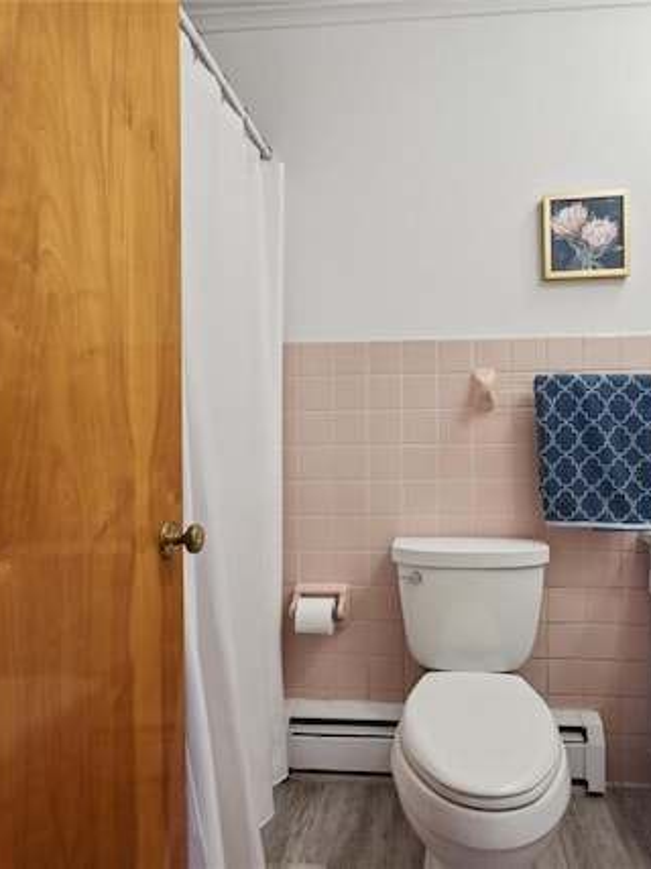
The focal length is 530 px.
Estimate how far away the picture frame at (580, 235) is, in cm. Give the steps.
Edge pixels: (540, 235), (630, 235)
True span ≈ 26.5 cm
Apparent span = 630 - 540 = 90 px
Distance = focal length * true span / apparent span = 530 * 26.5 / 90 = 156.1 cm
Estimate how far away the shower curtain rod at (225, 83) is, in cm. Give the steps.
Edge pixels: (179, 13), (269, 160)
True span ≈ 43.9 cm
Apparent span = sqrt((269 - 179)^2 + (160 - 13)^2) = 172 px
Distance = focal length * true span / apparent span = 530 * 43.9 / 172 = 135.3 cm
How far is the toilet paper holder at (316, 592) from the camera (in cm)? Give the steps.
Edge pixels: (291, 598), (347, 604)
True span ≈ 17.4 cm
Apparent span = sqrt((347 - 291)^2 + (604 - 598)^2) = 56 px
Distance = focal length * true span / apparent span = 530 * 17.4 / 56 = 164.7 cm
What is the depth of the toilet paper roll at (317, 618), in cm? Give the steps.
Edge pixels: (293, 617), (334, 617)
True span ≈ 11.8 cm
Apparent span = 334 - 293 = 41 px
Distance = focal length * true span / apparent span = 530 * 11.8 / 41 = 152.5 cm
